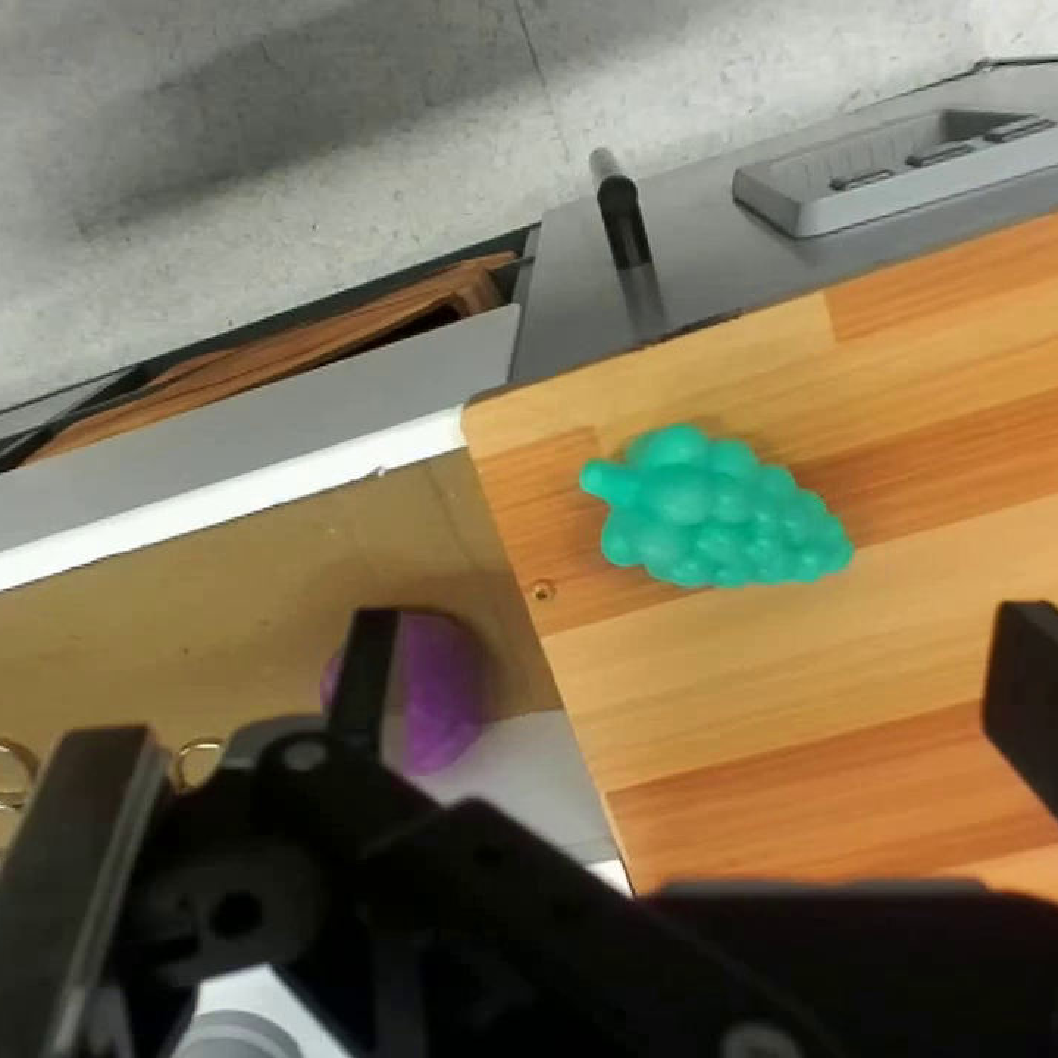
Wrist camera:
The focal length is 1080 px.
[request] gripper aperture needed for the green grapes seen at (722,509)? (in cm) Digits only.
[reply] 4.1
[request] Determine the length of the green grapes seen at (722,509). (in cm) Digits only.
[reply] 6.0
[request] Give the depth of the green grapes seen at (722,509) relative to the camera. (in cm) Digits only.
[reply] 27.7
